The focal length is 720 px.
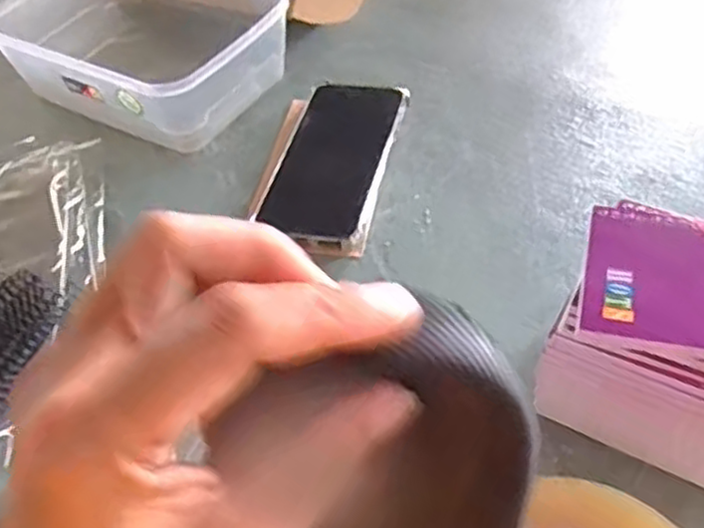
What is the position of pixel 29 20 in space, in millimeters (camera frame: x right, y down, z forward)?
(-295, -222, 678)

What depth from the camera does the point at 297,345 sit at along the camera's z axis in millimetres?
153

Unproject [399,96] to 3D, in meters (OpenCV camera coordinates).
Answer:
(0.039, -0.136, 0.593)

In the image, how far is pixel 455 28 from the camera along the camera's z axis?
69.0 cm

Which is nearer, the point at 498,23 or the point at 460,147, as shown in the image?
the point at 460,147

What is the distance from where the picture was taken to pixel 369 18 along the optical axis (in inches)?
27.70

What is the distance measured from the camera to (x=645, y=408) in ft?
1.23

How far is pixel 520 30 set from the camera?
67.4 centimetres

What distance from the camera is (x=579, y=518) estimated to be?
0.31 metres

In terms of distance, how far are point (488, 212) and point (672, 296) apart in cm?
20.2

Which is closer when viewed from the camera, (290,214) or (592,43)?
(290,214)

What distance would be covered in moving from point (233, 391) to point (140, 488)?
0.03 m

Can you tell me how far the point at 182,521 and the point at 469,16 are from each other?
0.64 metres

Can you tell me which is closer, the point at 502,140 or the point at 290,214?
the point at 290,214

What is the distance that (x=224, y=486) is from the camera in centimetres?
16.1

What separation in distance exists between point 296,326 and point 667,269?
9.69 inches

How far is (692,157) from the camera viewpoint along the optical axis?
0.53 m

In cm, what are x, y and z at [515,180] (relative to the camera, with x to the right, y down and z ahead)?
(12.1, -6.1, 53.6)

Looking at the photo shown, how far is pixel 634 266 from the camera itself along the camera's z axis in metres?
0.34

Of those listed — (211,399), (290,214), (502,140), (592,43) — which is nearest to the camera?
(211,399)

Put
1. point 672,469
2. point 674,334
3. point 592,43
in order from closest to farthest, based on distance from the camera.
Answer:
point 674,334 → point 672,469 → point 592,43

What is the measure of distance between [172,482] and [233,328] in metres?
0.04

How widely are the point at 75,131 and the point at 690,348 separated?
1.745 feet
